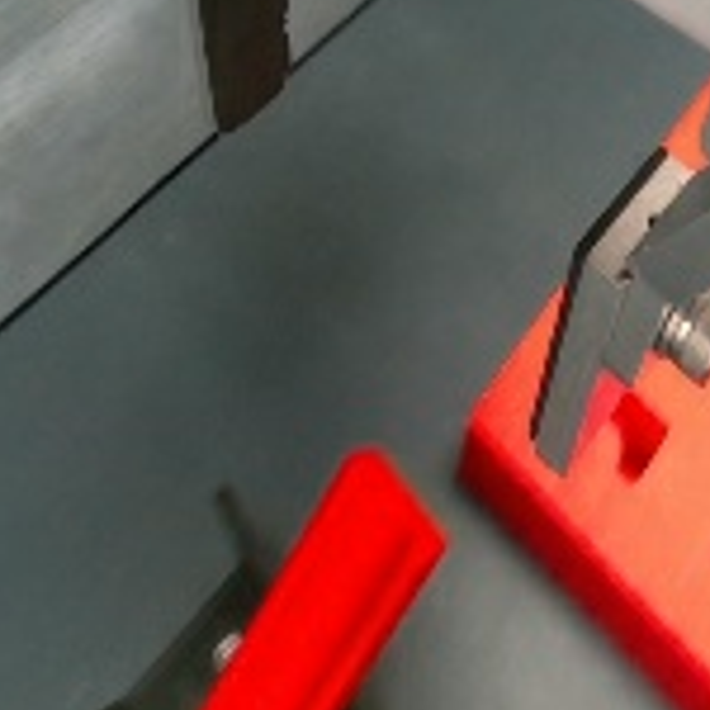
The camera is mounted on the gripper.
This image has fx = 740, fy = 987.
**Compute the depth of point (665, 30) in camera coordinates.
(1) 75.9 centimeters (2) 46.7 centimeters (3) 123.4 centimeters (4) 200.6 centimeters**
2

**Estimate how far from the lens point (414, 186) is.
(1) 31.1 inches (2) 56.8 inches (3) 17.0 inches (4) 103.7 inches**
3

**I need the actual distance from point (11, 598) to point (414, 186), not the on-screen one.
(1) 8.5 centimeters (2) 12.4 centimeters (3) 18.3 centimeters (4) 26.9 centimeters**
4

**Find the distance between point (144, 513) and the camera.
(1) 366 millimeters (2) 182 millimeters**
1

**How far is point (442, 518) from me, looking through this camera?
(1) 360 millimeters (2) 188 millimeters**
1

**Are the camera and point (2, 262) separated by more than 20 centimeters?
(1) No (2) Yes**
2

